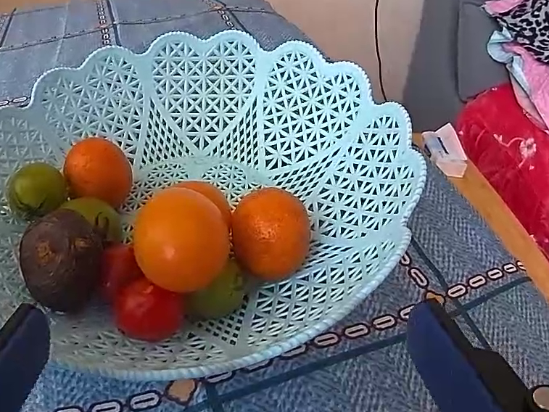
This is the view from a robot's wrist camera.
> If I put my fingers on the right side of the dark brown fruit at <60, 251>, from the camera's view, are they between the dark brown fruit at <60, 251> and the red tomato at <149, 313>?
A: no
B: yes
B
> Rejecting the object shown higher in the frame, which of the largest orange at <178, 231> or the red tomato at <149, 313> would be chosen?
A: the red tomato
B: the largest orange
A
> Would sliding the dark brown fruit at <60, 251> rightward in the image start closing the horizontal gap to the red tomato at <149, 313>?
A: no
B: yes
B
